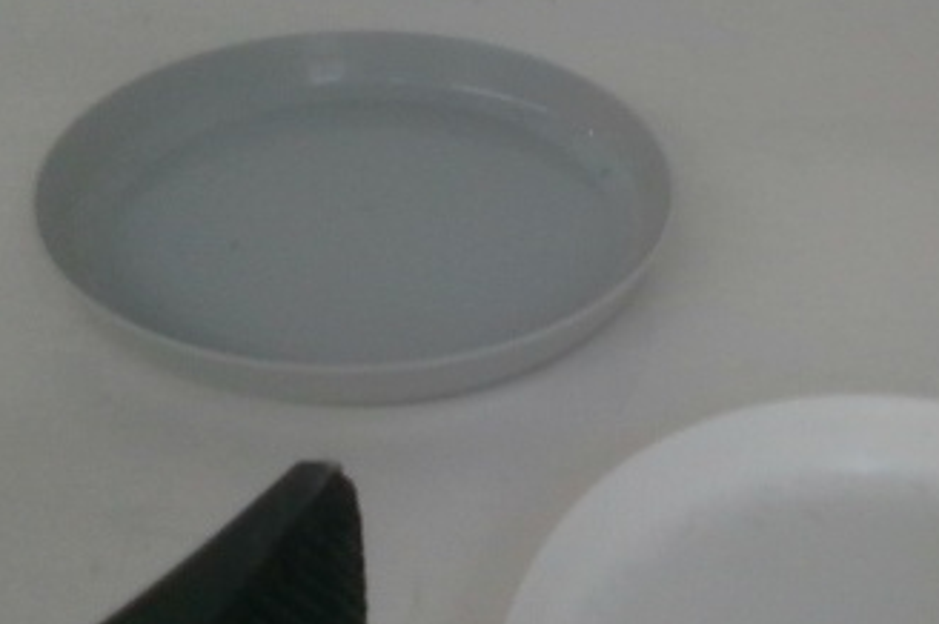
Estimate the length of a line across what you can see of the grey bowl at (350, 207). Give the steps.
Physical size ≈ 18.8 cm
Edge pixels: (38, 217), (665, 217)
Apparent size = 665 - 38 = 627 px
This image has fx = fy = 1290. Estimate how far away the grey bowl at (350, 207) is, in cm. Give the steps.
Depth = focal length × physical size / apparent size = 1290 × 18.8 / 627 = 38.7 cm
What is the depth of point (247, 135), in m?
0.439
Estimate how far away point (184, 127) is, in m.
0.440
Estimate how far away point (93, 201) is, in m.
0.401
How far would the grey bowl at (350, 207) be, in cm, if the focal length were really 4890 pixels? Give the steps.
Depth = focal length × physical size / apparent size = 4890 × 18.8 / 627 = 146.6 cm
